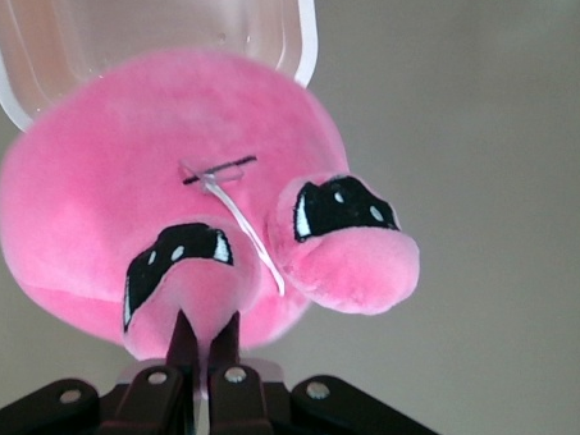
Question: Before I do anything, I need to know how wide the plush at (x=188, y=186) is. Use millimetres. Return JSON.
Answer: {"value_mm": 151}

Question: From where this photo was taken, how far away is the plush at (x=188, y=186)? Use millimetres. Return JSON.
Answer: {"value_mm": 196}

